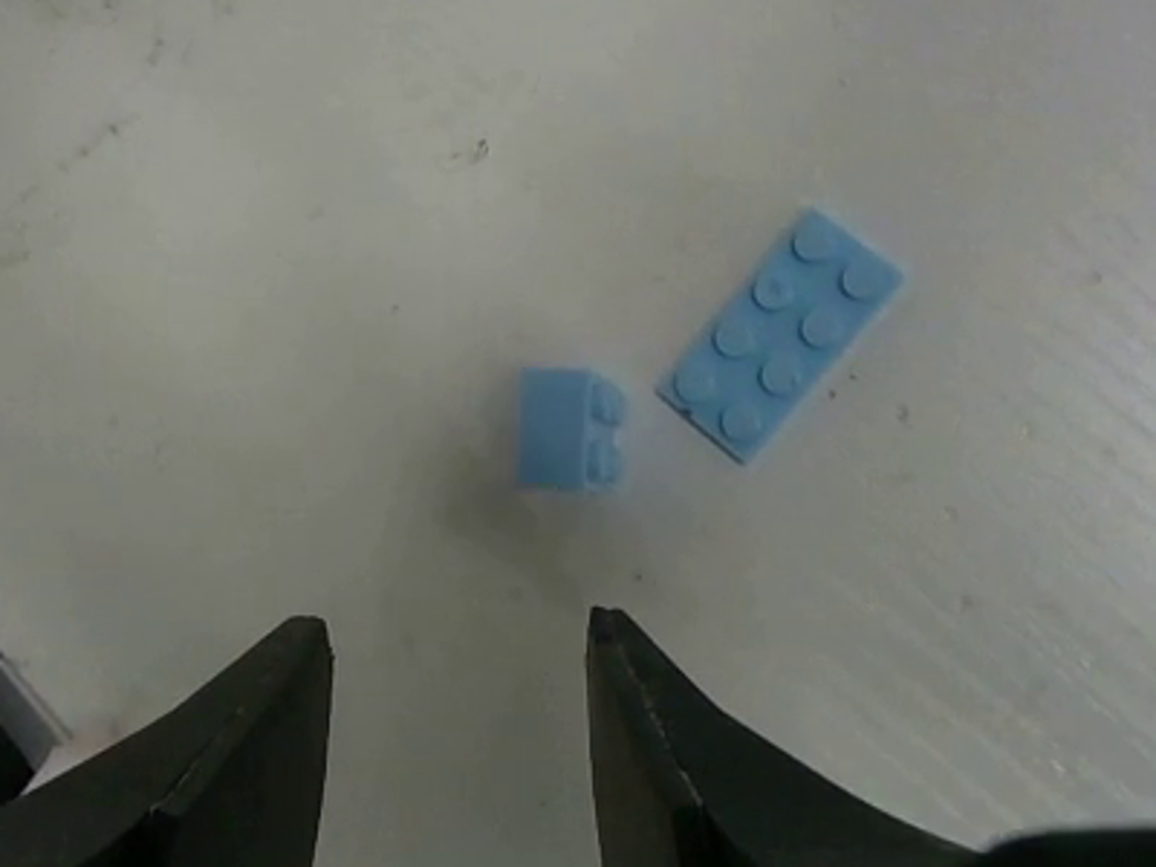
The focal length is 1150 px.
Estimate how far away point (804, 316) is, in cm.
15.1
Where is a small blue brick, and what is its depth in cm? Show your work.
Pixel: (822, 281)
Edge pixels: (702, 428), (857, 242)
Span in the image = sqrt((857 - 702)**2 + (428 - 242)**2) = 242 px
Real span ~ 3.2 cm
Depth = focal length * real span / span in the image = 1150 * 3.2 / 242 = 15.2 cm
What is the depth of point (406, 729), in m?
0.170
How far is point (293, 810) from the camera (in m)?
0.120
